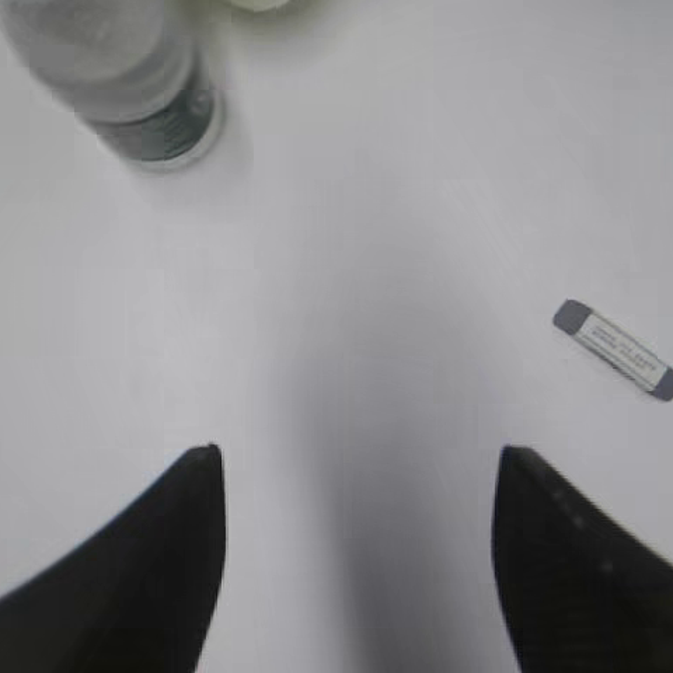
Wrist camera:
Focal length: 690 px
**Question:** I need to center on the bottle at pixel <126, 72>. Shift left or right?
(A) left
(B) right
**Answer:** A

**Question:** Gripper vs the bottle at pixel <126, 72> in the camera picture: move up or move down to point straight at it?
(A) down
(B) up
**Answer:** B

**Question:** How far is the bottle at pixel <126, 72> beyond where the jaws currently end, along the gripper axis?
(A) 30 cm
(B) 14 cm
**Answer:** B

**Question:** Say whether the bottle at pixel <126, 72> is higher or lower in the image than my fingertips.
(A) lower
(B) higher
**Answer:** B

